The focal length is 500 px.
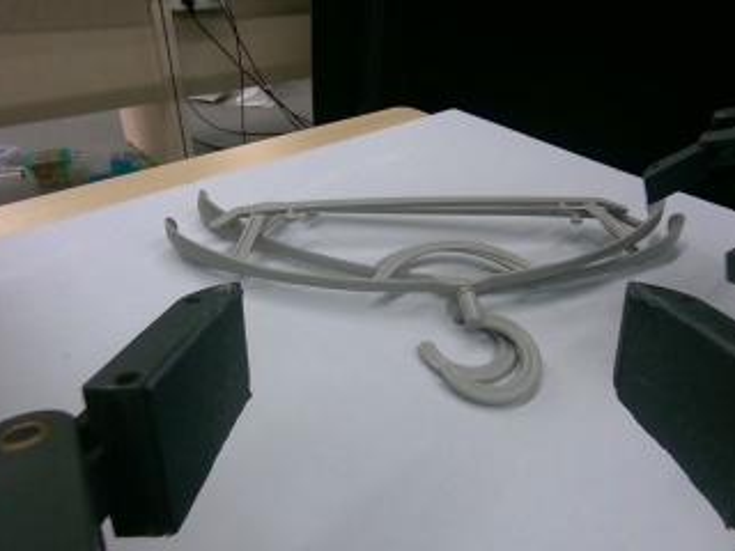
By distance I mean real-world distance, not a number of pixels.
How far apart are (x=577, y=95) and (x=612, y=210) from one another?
2.419 ft

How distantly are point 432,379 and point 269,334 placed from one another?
0.107 m

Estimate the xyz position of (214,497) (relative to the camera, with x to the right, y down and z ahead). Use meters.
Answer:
(-0.070, 0.102, 0.233)

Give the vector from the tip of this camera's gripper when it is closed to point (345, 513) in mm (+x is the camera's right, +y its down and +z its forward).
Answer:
(-25, 101, 116)

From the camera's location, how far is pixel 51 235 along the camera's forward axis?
1.318 ft

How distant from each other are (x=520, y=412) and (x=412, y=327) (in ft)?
0.293

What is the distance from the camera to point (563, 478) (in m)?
0.246

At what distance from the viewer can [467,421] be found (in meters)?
0.272

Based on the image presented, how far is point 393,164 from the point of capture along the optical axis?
54.1cm

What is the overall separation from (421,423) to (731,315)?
0.264 m

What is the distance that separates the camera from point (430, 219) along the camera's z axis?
0.449 m

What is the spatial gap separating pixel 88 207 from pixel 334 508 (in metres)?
0.377

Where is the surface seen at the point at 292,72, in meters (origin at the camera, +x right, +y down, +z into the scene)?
(-0.260, -0.716, 1.765)

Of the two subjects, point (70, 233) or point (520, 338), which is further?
point (70, 233)

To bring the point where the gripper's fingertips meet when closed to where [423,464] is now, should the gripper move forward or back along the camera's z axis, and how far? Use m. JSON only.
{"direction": "forward", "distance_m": 0.137}

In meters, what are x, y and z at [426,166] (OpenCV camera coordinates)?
(0.064, -0.118, 0.538)

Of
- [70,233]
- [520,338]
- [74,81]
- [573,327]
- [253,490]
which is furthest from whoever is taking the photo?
[74,81]

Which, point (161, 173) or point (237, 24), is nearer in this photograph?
point (161, 173)

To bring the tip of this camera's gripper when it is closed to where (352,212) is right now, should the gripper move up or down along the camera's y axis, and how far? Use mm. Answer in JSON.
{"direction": "up", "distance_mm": 62}

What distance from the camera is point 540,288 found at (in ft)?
1.226

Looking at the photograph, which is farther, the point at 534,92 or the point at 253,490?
the point at 534,92

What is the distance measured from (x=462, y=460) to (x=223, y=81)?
1.688 meters

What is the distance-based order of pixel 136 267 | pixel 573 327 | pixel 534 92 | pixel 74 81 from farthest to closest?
1. pixel 74 81
2. pixel 534 92
3. pixel 136 267
4. pixel 573 327

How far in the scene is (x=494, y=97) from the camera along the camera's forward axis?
1209 millimetres

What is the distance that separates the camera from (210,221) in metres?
0.407

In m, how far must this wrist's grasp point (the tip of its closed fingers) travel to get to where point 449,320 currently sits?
0.232

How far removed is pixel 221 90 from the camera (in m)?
1.688
